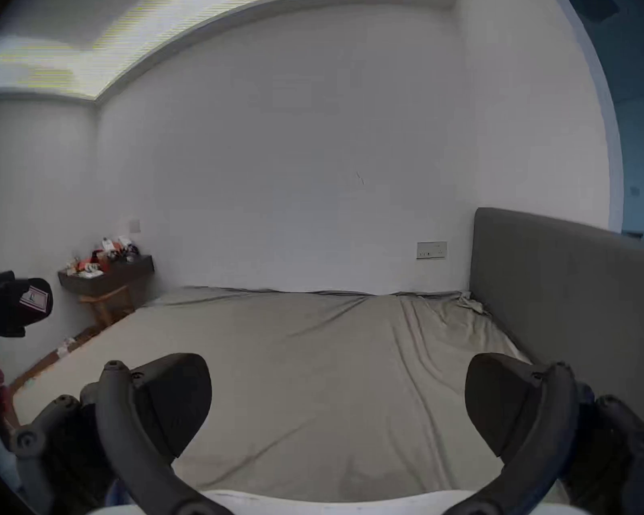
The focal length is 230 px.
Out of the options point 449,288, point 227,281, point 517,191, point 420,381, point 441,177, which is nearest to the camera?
point 420,381

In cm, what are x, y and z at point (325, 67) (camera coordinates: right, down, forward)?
(-0.1, -107.0, 99.7)

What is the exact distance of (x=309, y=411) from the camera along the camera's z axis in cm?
55.3

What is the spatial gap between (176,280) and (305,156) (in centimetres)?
131.3

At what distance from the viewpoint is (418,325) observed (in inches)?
36.72

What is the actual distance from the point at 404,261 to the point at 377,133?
2.368ft

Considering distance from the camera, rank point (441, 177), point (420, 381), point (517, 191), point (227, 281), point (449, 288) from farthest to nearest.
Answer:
point (227, 281)
point (449, 288)
point (441, 177)
point (517, 191)
point (420, 381)

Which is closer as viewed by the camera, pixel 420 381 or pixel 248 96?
pixel 420 381

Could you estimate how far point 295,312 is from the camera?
114.7 centimetres

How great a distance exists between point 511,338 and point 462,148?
0.997 metres

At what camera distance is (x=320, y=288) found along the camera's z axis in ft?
4.432

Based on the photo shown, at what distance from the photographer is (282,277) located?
1.373 meters

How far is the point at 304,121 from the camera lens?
1107mm

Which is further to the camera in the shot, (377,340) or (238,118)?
(238,118)

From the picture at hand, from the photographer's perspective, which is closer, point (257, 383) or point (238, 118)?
point (257, 383)

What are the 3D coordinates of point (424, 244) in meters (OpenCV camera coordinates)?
(0.567, -0.072, 1.186)

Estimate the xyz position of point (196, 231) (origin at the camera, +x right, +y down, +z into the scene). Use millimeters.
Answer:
(-849, -166, 1392)

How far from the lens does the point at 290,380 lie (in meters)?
0.680

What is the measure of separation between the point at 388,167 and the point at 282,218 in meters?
0.644

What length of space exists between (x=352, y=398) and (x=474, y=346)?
524mm

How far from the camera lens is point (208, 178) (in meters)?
1.279

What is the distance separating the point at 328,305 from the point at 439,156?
1.012m

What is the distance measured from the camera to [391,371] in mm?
684
